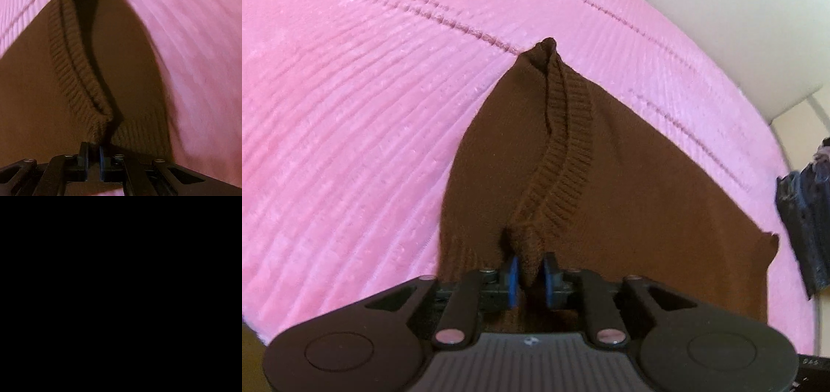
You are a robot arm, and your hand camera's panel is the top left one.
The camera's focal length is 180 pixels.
the pink blanket located at (219,44) camera range (cm)	13.7
the spot at (3,178) observed depth (cm)	6.7
the pink blanket located at (219,44) to the spot at (3,178) dist (cm)	17.6
